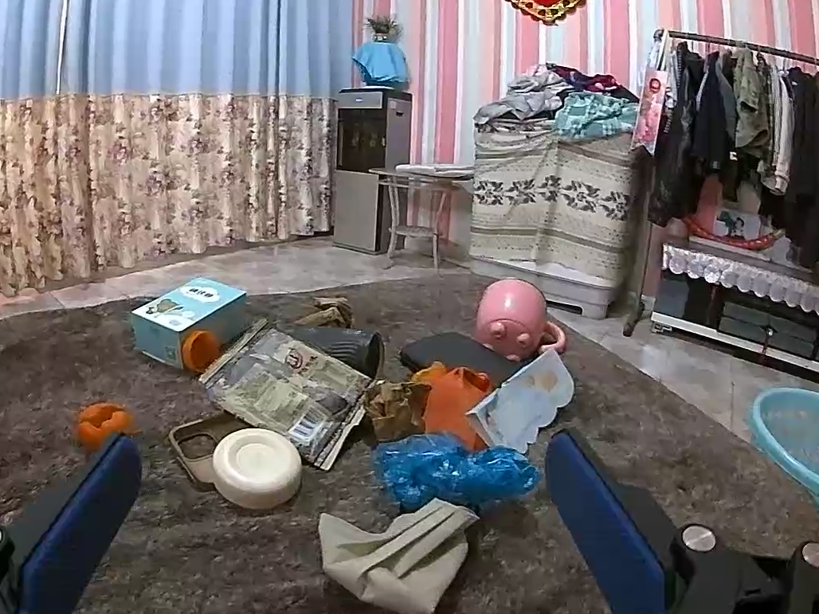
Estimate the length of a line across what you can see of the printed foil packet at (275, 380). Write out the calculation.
True size ≈ 12.1 cm
Endpoints: (227, 351), (352, 427)
Size in pixels = sqrt((352 - 227)^2 + (427 - 351)^2) = 146 px
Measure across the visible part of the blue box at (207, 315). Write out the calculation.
True size ≈ 12.7 cm
Endpoints: (140, 350), (246, 296)
Size in pixels = sqrt((246 - 140)^2 + (350 - 296)^2) = 119 px
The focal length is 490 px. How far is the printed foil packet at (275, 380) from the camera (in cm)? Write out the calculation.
Depth = focal length * true size / size in pixels = 490 * 12.1 / 146 = 40.6 cm
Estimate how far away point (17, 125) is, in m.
1.80
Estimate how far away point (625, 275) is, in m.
2.08
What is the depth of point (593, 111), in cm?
183.1
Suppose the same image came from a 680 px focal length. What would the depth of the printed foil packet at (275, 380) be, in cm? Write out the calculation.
Depth = focal length * true size / size in pixels = 680 * 12.1 / 146 = 56.4 cm
